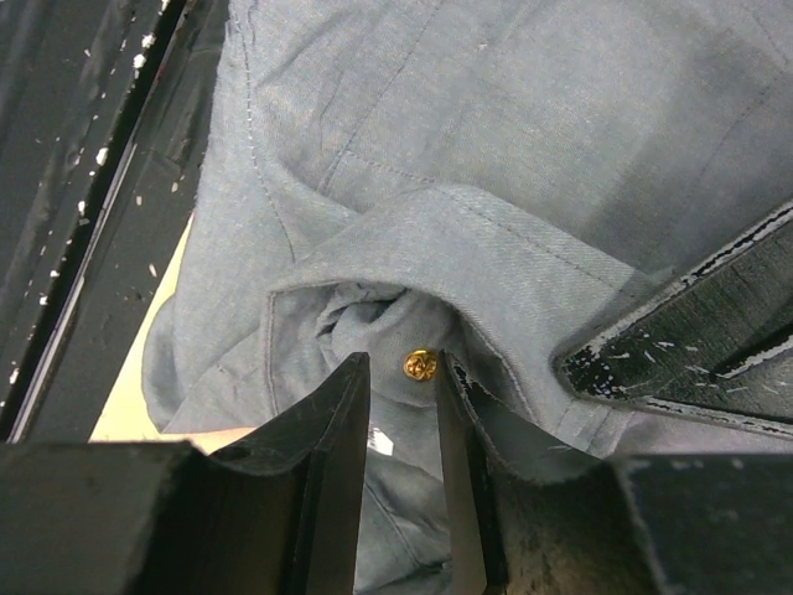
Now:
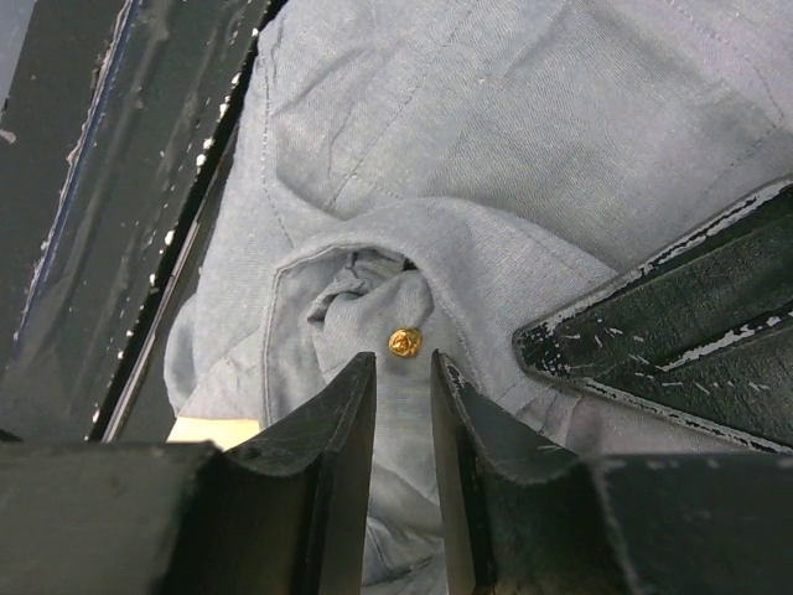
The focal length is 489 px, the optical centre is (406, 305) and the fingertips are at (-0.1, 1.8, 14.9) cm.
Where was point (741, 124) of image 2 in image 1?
[748, 72]
